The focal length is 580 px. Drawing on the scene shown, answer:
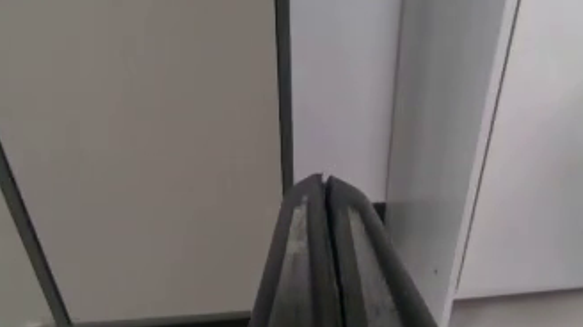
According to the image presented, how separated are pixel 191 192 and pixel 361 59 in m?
0.386

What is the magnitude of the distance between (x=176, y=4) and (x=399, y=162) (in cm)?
48.7

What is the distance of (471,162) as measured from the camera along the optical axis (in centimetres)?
59.8

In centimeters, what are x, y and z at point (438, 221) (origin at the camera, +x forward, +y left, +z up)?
(71.1, -18.0, -7.3)

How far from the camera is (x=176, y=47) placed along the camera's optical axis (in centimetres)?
47.8

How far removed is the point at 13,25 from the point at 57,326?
34.7cm

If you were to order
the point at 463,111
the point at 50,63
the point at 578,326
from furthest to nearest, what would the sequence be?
the point at 578,326 → the point at 463,111 → the point at 50,63

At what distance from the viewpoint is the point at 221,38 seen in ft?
1.570

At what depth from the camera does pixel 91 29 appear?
0.462 metres

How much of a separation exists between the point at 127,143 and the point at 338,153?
45.9 centimetres

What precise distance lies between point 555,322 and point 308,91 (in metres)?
0.493

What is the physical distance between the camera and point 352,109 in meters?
0.881

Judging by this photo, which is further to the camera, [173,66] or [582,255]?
[582,255]

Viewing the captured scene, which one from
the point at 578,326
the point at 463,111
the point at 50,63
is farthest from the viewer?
the point at 578,326

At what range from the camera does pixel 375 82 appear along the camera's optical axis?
86.1 centimetres

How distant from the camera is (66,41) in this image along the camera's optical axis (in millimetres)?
465

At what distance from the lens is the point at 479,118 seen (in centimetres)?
57.8

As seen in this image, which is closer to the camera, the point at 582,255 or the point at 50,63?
the point at 50,63

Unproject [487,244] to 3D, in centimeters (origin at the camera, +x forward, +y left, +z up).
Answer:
(66.1, -22.5, -9.4)

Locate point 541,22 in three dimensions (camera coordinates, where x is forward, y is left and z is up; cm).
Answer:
(51.9, -21.7, 12.2)

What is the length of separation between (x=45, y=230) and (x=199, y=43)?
0.248 meters

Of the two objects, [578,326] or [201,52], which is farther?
[578,326]

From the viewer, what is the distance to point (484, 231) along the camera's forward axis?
25.57 inches
